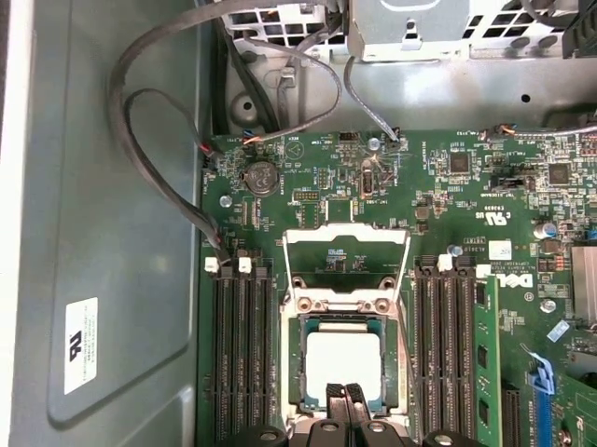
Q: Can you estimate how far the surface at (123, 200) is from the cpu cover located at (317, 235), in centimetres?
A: 8.8 centimetres.
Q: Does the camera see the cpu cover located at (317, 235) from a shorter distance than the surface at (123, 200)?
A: No.
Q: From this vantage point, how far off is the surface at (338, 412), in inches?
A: 5.0 inches.
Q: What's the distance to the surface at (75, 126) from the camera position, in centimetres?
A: 12.6 centimetres.
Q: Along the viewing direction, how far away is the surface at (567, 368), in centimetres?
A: 19.4 centimetres.
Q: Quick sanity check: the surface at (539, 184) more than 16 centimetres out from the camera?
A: Yes.
